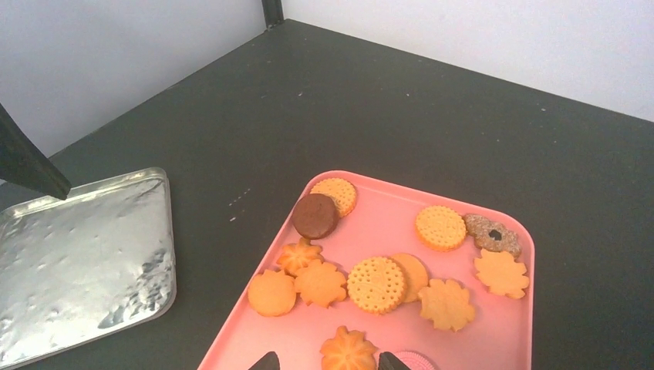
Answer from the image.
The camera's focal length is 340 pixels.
the spot at 481,51 z-depth = 19.8 in
3D distance between the spot at 481,51 and the spot at 647,195 = 11.3 in
range to the spot at 647,195 = 13.1 in
lens-to-spot at 356,110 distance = 18.0 in
